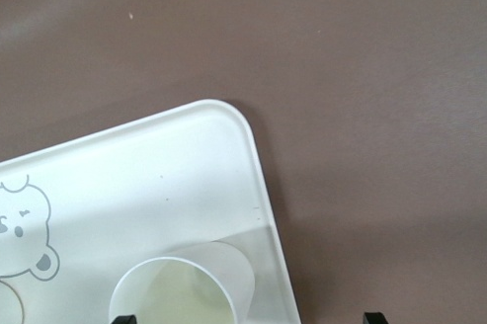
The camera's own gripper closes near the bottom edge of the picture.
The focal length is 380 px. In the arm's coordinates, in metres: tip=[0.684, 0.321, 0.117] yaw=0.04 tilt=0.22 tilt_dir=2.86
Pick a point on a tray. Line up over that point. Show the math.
Tray: at (68, 214)
Spot straight below the gripper: (293, 254)
Gap right in the picture ~ -0.184 m
Gap up in the picture ~ 0.028 m
Picture right, in the arm's axes = (cos(yaw), sin(yaw)) = (cos(0.04), sin(0.04)) = (0.999, 0.040)
Picture up, in the arm's axes = (-sin(yaw), cos(yaw)) = (-0.040, 0.999)
Move = gap right * picture right + gap up * picture up = -0.184 * (0.999, 0.040) + 0.028 * (-0.040, 0.999) = (-0.185, 0.021) m
New position = tip + move = (0.684, 0.321) + (-0.185, 0.021) = (0.499, 0.342) m
Length of the move = sqrt((-0.185)**2 + 0.021**2) = 0.186 m
Lined up before the move (within 0.02 m)? 0.186 >= 0.02, so no
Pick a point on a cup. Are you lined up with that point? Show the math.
Cup: at (189, 298)
Spot straight below the gripper: (293, 254)
Gap right in the picture ~ -0.079 m
Gap up in the picture ~ -0.036 m
Picture right, in the arm's axes = (cos(yaw), sin(yaw)) = (cos(0.04), sin(0.04)) = (0.999, 0.040)
Picture up, in the arm's axes = (-sin(yaw), cos(yaw)) = (-0.040, 0.999)
Move = gap right * picture right + gap up * picture up = -0.079 * (0.999, 0.040) + (-0.036) * (-0.040, 0.999) = (-0.077, -0.039) m
New position = tip + move = (0.684, 0.321) + (-0.077, -0.039) = (0.607, 0.282) m
Length of the move = sqrt((-0.077)**2 + (-0.039)**2) = 0.086 m
Lined up (within 0.02 m)? 0.086 >= 0.02, so no
